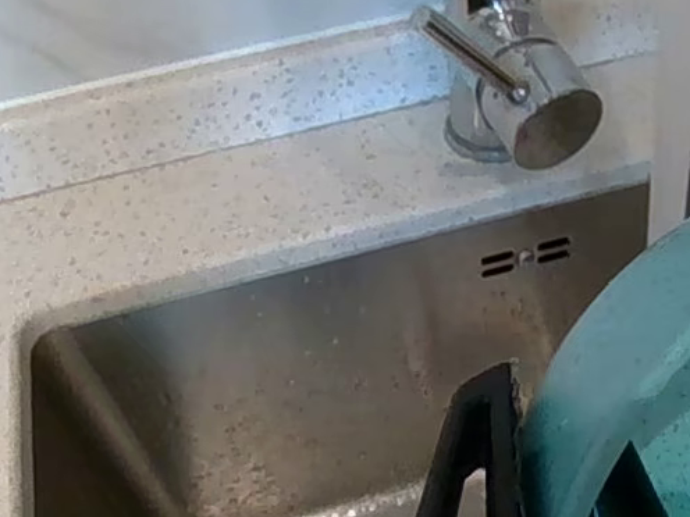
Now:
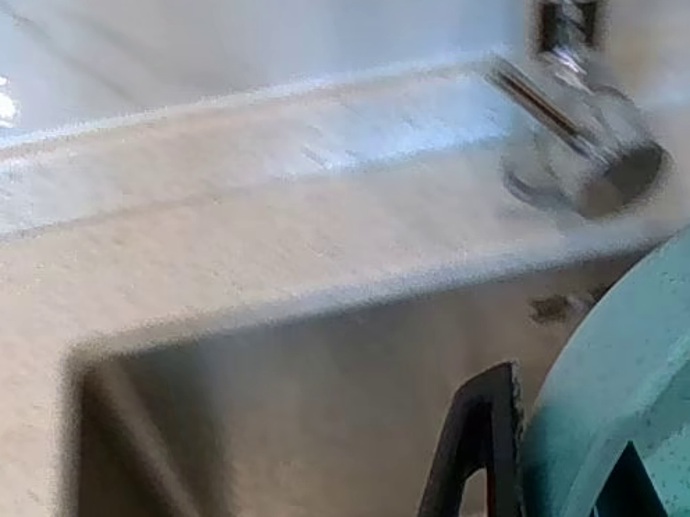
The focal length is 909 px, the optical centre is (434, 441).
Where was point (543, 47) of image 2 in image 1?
[474, 2]
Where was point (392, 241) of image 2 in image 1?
[337, 201]
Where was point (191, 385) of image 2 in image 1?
[144, 352]
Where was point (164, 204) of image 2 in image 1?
[108, 176]
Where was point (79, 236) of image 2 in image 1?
[24, 211]
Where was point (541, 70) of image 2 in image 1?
[477, 24]
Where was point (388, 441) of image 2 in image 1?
[345, 402]
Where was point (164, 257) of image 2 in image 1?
[111, 227]
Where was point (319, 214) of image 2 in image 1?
[263, 178]
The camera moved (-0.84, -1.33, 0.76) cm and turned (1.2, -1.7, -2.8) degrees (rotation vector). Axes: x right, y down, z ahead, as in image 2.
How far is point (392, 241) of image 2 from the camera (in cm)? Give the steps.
In image 1: (337, 201)
Lens distortion: small
With the camera's turn undone = (337, 201) rotated by (-1.2, 1.7, 2.8) degrees = (376, 218)
Disparity in y = 218 - 241 = -23 px
Pixels from centre = 218 - 441 = -223 px
Depth = (focal length * move down - pixels from centre * move ahead) / disparity = (909 * (-1.33) - (-223) * 0.76) / (-23) = (-1208.97 - (-169.48)) / (-23) = -1039.49 / (-23) = 45.2 cm
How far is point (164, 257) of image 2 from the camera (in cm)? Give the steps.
In image 1: (111, 227)
Lens distortion: small
With the camera's turn undone = (111, 227) rotated by (-1.2, 1.7, 2.8) degrees = (153, 234)
Disparity in y = 234 - 257 = -23 px
Pixels from centre = 234 - 441 = -207 px
Depth = (focal length * move down - pixels from centre * move ahead) / disparity = (909 * (-1.33) - (-207) * 0.76) / (-23) = (-1208.97 - (-157.32)) / (-23) = -1051.65 / (-23) = 45.7 cm
